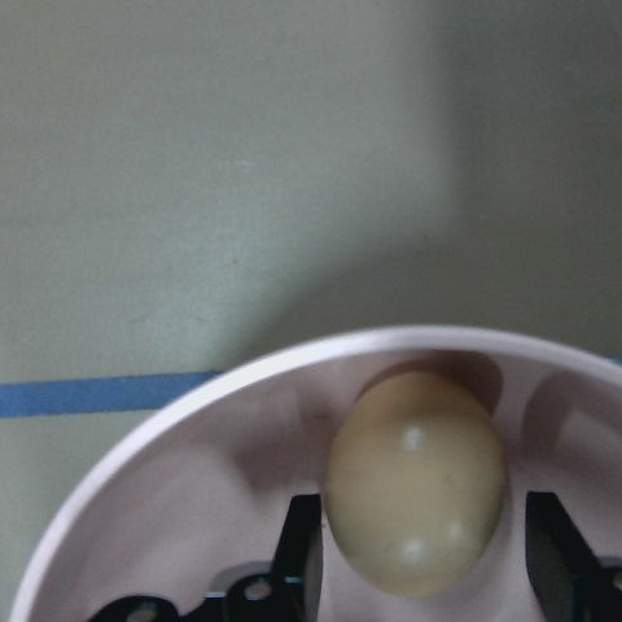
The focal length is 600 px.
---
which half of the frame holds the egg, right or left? right
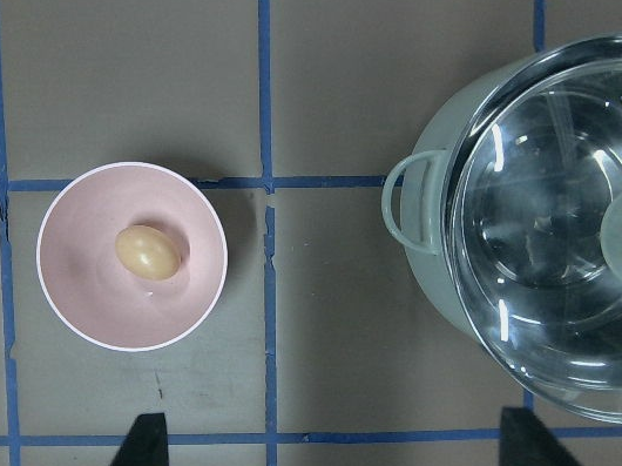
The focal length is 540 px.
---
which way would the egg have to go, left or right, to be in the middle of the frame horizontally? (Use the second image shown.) right
